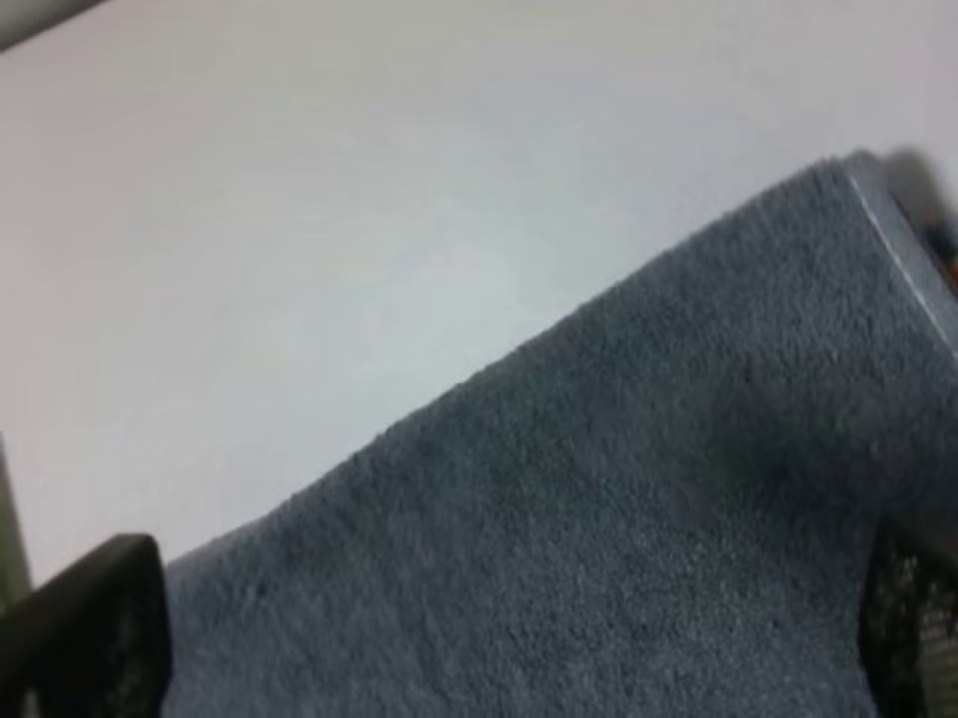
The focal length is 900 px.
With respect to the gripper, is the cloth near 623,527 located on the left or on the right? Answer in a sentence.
To center on the cloth near 623,527, the arm must translate right.

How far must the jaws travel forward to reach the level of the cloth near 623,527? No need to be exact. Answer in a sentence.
Projected onto the approach axis, the distance from the fingertips to the cloth near 623,527 comes to 0.08m.

